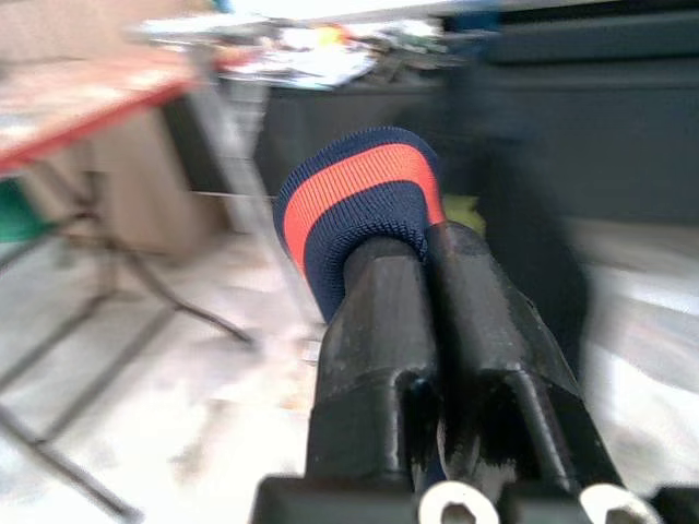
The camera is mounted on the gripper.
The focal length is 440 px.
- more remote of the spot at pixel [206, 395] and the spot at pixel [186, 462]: spot at pixel [206, 395]
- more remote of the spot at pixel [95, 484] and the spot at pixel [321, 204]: spot at pixel [95, 484]
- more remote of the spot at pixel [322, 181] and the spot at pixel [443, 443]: spot at pixel [322, 181]
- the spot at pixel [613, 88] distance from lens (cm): 87.3
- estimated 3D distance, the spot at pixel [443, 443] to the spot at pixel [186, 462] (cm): 101.4
